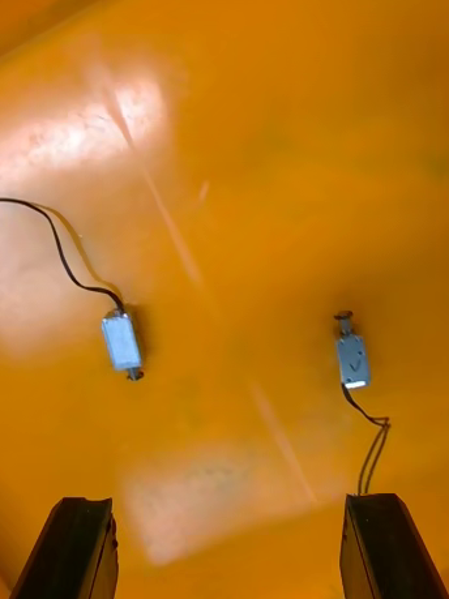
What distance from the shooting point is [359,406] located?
208 mm

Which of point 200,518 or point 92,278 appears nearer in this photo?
point 92,278

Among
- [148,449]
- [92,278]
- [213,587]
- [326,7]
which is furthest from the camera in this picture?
[213,587]

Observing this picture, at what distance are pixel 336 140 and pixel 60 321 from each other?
0.126 meters

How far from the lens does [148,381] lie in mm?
211

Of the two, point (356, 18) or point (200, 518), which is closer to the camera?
point (356, 18)

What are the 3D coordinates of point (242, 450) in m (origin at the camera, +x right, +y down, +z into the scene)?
(0.007, 0.063, 0.219)

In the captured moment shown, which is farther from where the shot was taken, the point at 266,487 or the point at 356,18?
the point at 266,487

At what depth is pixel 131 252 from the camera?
195 mm

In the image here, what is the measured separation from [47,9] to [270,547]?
23.1cm

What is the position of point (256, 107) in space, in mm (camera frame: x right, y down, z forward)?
(11, -67, 175)

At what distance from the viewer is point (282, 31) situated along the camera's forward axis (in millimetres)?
167

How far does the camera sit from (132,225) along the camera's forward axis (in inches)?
7.53

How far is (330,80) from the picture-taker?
17.0 centimetres

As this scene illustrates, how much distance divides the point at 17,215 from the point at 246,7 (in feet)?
0.365

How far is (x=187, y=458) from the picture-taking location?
0.222 metres

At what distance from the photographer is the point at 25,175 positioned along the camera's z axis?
0.617 ft

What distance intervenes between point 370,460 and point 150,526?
0.101 m

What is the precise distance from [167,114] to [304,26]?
5.5 centimetres

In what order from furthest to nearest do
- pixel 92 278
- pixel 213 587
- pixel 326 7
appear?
pixel 213 587
pixel 92 278
pixel 326 7

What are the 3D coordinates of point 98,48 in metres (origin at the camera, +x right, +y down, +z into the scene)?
(-0.043, -0.086, 0.172)

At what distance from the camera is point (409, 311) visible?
19.4cm

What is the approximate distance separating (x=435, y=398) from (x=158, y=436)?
4.49 inches
